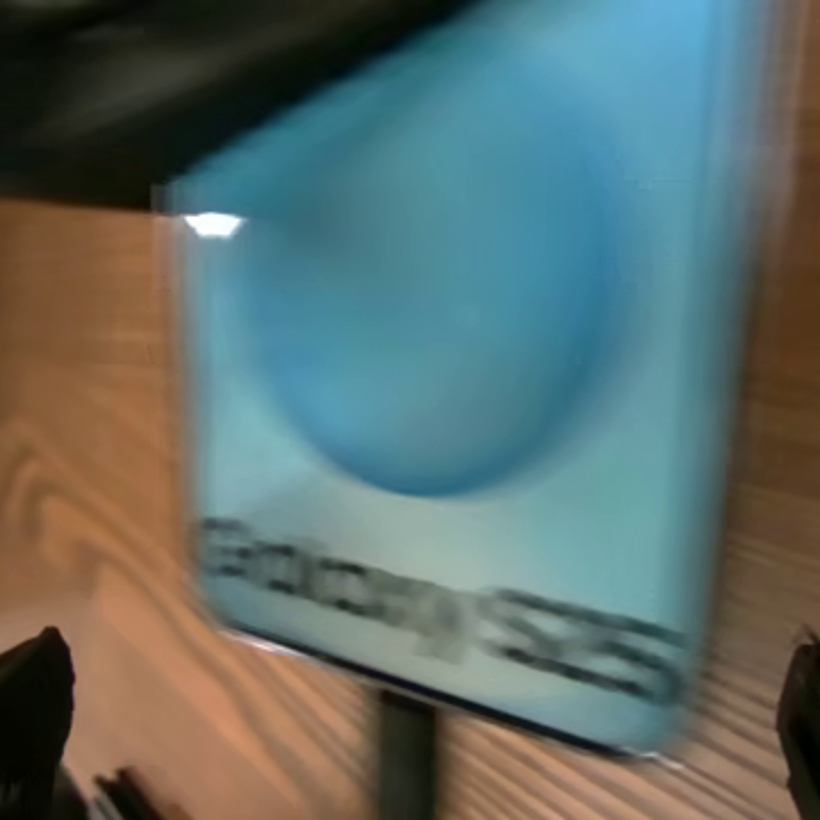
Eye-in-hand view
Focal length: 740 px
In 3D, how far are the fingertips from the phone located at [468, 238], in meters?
0.056 meters
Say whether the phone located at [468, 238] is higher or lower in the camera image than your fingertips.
higher
